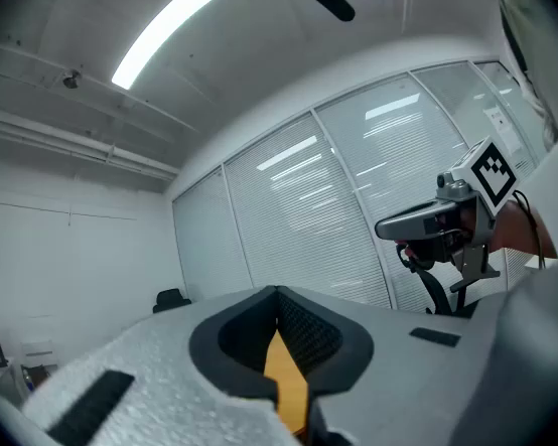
need distance the point at (340, 230) to the point at (281, 238)
Answer in meters. Roughly is fine. Format: JSON -> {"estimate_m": 0.5}
I want to know how far the point at (199, 180) is from the camera. Answer in meters. Roughly is fine. Format: JSON -> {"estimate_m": 1.7}
Estimate the true distance between the point at (142, 279) and the point at (190, 292). Answer in meters. Roughly is fine. Format: JSON -> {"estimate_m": 0.7}
Is the point at (286, 237) more than 0.94 meters from where the picture was taken? Format: JSON -> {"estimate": true}
Give me the depth of the point at (190, 292). Answer in meters. Roughly is fine. Format: JSON -> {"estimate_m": 1.8}
Estimate depth: the point at (361, 247). Answer in meters. Roughly is fine. Format: JSON -> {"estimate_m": 1.0}
